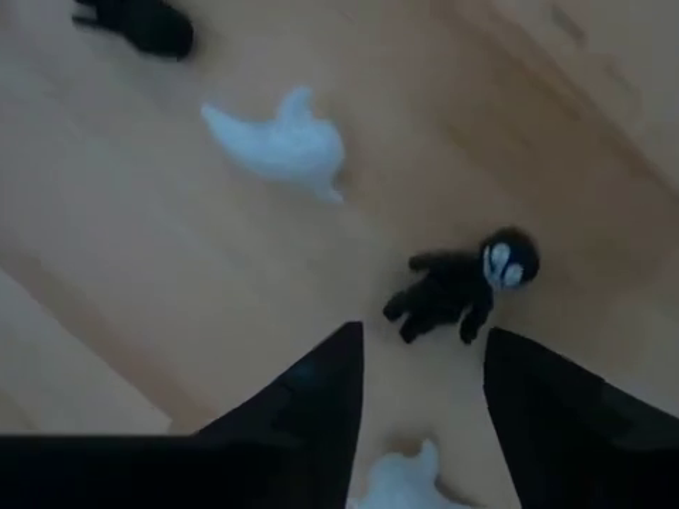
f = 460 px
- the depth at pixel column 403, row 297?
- 10.4 centimetres
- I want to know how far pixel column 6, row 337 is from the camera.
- 14.9 centimetres
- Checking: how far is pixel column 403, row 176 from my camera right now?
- 9.8 centimetres
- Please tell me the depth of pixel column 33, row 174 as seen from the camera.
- 13.0 centimetres
